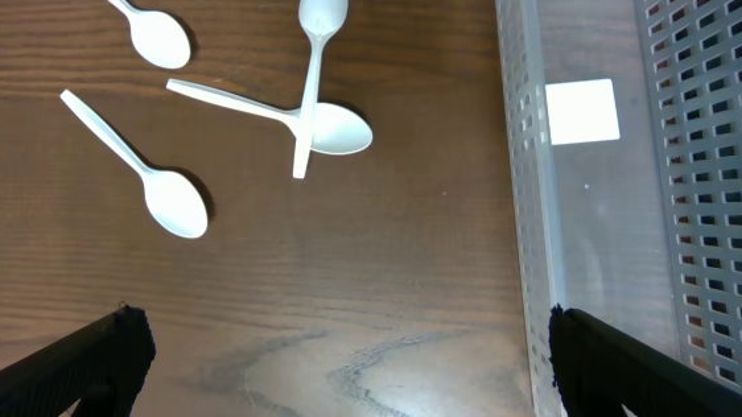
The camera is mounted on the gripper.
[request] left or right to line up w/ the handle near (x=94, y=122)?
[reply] Left.
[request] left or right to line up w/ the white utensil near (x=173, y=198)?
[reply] Left.
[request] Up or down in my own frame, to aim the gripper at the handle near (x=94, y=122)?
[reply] Down.
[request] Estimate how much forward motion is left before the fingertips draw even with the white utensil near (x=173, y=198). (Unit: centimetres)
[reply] Around 21.0 centimetres.
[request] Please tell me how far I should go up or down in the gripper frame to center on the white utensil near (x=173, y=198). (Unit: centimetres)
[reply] 8.1 centimetres down.
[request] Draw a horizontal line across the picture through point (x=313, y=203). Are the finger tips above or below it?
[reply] Below.
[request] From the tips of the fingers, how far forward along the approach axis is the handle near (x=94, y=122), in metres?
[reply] Around 0.251 metres.
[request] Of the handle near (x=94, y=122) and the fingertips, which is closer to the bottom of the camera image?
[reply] The fingertips.
